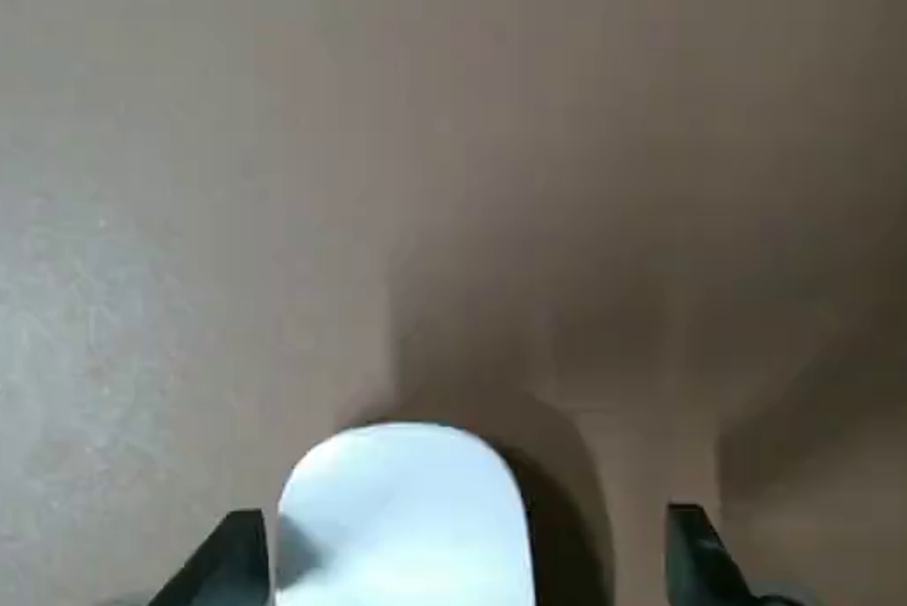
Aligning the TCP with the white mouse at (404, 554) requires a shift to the left.
